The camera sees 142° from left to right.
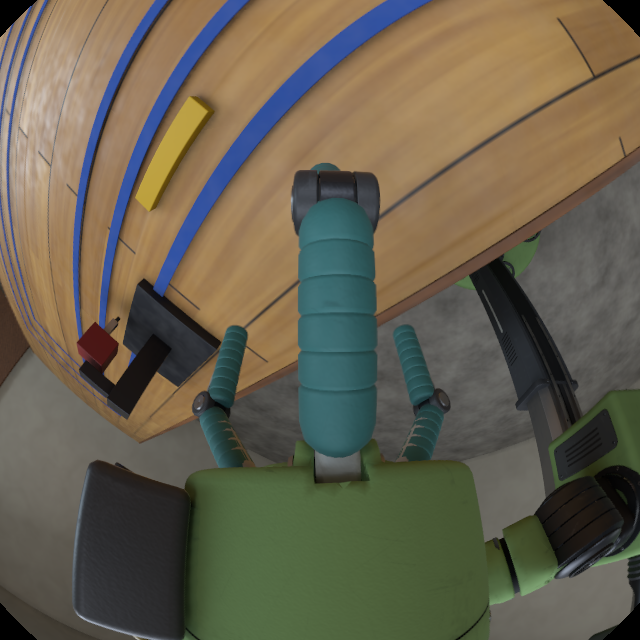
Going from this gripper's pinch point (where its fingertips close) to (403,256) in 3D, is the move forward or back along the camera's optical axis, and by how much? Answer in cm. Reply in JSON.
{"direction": "forward", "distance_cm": 19.3}

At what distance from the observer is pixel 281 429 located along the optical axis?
112.19 inches

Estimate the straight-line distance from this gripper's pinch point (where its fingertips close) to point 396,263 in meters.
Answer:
0.234

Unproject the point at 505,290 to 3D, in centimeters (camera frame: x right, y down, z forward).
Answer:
(57.0, -9.1, 64.5)

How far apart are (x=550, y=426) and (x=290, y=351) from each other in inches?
22.10

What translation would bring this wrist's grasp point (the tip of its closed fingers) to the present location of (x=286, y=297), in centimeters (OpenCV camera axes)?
(-5.5, -2.2, 27.7)

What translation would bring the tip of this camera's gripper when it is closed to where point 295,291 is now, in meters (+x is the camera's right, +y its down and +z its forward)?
(-0.039, -0.030, 0.266)

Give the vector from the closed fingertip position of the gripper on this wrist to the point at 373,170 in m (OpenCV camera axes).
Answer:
(0.061, -0.158, 0.128)

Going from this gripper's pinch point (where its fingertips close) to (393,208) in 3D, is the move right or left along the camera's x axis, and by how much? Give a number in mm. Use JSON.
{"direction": "right", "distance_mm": 88}

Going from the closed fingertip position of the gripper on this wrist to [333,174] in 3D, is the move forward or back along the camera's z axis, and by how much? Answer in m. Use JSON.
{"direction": "back", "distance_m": 0.088}

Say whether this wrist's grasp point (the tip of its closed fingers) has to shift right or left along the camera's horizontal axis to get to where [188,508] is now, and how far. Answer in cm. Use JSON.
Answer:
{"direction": "left", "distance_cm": 2.6}

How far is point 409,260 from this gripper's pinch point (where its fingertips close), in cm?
23.7

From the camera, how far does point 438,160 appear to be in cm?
23.1

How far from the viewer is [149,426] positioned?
1.330 metres

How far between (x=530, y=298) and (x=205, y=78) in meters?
1.687

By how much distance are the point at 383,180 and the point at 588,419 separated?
0.427 meters

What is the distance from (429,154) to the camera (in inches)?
9.04

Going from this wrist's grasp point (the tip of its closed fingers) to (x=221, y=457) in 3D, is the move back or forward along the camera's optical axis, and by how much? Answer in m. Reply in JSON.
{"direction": "back", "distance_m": 0.045}

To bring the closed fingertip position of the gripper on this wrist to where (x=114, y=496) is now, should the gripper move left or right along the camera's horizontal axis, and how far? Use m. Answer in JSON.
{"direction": "left", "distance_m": 0.037}

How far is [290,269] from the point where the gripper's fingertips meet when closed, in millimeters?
252
